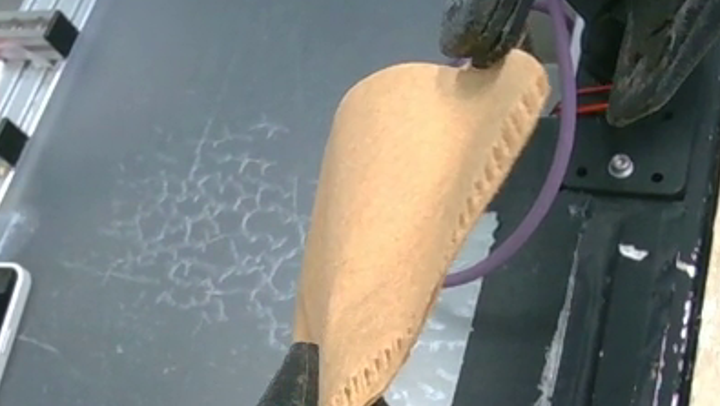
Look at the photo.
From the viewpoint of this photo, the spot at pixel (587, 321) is 0.417m away.
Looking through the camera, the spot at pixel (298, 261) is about 0.494m away.
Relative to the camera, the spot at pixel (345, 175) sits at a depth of 0.125m.
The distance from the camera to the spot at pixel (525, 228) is 0.384m.
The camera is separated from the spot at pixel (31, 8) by 0.720m.
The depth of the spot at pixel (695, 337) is 0.400m.
